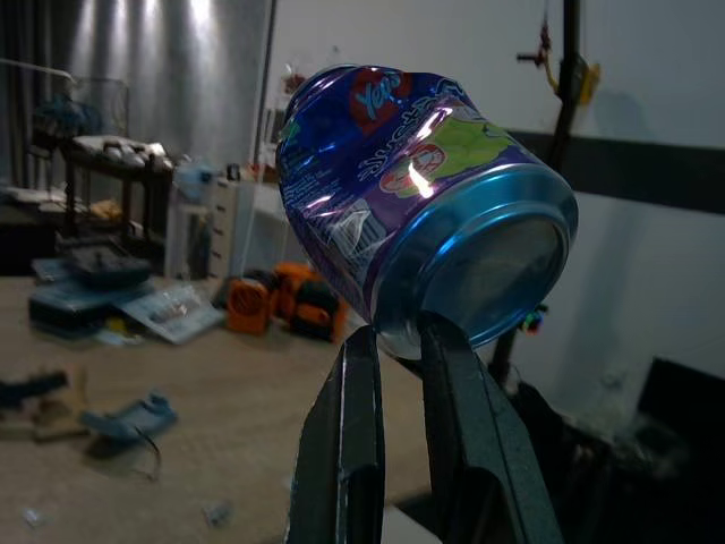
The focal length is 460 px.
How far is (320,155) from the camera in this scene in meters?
0.14

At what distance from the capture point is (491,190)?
10.1 cm

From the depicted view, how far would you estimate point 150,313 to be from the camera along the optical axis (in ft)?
2.12

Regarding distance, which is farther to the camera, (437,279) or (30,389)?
(30,389)

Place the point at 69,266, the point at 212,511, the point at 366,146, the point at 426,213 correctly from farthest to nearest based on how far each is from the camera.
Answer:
the point at 69,266, the point at 212,511, the point at 366,146, the point at 426,213

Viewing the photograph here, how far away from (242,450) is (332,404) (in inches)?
16.07

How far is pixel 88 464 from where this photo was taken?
38.7 cm

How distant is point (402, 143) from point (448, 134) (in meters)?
0.01

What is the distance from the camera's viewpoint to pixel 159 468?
396 mm

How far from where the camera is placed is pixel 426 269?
0.339 feet

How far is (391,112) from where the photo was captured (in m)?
0.14

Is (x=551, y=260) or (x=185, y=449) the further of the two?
(x=185, y=449)

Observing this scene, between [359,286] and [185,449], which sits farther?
[185,449]

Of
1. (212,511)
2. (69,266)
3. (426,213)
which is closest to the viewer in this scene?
(426,213)

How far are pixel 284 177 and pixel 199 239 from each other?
63.9 cm

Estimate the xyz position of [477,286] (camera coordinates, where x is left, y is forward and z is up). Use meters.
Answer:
(-0.031, 0.124, -0.005)

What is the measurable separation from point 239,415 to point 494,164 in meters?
0.46

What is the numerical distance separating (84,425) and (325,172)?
41.7cm

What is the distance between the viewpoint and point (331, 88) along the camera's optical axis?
14.3 centimetres

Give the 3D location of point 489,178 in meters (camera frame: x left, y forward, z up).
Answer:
(-0.028, 0.101, 0.019)

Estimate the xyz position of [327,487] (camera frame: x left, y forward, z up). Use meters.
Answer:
(0.005, 0.065, -0.031)

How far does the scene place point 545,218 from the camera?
0.11m
